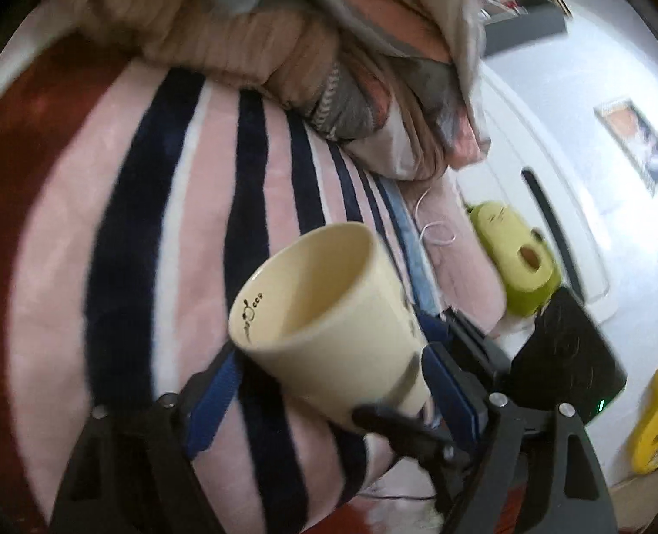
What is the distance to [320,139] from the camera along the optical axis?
30.8 centimetres

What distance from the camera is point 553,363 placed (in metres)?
0.115

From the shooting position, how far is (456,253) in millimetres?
462

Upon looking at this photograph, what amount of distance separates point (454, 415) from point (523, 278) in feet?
2.245

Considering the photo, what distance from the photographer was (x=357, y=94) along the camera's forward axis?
0.907ft

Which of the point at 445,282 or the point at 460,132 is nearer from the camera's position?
the point at 460,132

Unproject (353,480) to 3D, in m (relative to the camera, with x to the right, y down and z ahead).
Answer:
(0.017, 0.151, 0.143)

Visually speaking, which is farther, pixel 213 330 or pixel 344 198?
pixel 344 198

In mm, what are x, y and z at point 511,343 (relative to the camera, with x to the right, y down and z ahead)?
(596, 248, 699)

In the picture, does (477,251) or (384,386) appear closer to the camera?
(384,386)

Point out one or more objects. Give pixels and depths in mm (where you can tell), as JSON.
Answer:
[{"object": "green avocado plush", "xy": [512, 261], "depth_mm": 596}, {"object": "mug", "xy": [320, 322]}, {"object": "white cable", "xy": [451, 240]}]

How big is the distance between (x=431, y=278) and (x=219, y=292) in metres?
0.405

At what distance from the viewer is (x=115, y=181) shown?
0.091 meters

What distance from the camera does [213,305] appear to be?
0.121 m

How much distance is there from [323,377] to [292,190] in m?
0.162

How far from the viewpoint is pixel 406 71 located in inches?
10.28

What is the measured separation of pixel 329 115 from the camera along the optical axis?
11.07 inches

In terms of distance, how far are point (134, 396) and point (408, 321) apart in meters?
0.120
